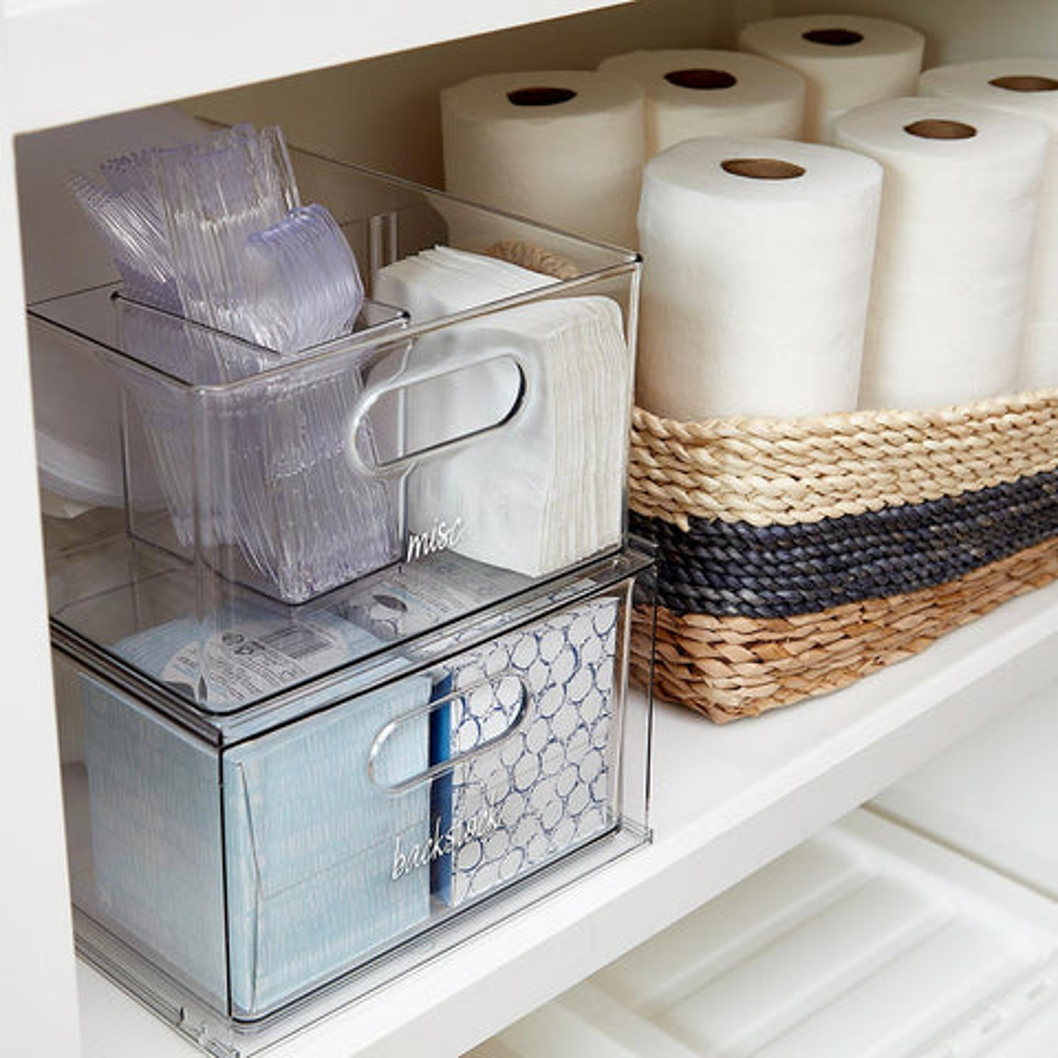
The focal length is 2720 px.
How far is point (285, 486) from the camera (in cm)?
117.1
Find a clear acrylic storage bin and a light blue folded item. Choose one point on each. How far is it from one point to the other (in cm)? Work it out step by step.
Clear acrylic storage bin: pixel (351, 435), depth ≈ 117.6 cm
Light blue folded item: pixel (263, 832), depth ≈ 117.1 cm
Offset in the image plane ≈ 17.5 cm
Depth offset = 117.6 − 117.1 = 0.5 cm
Total distance = √(offset in the image plane² + depth offset²) = √(17.5² + 0.5²) = 17.5 cm
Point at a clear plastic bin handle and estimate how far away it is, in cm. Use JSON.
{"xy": [419, 378], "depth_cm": 118.3}
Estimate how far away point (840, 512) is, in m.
1.409
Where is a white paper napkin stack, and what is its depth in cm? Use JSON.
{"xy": [516, 413], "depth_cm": 123.2}
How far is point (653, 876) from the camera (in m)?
1.327
